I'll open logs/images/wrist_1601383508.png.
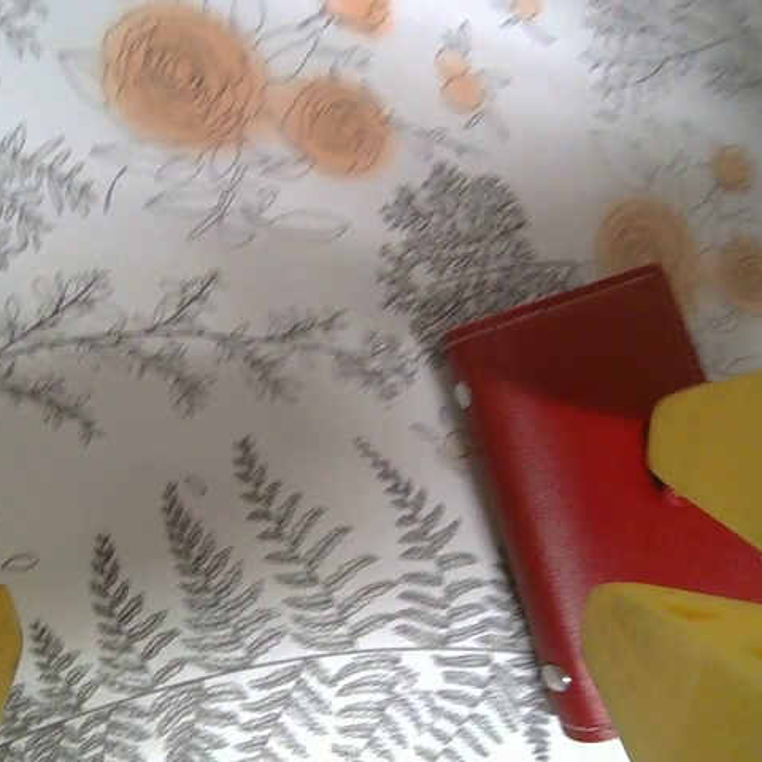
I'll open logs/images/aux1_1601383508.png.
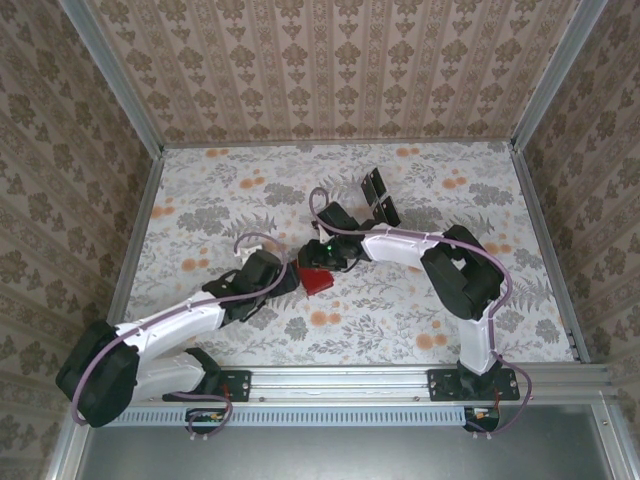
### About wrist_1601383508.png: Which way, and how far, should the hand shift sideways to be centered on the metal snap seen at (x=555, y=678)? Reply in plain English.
Approximately 5.8 cm to the right.

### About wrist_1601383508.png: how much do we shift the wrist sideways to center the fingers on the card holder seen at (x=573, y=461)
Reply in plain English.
Should be 6.2 cm to the right.

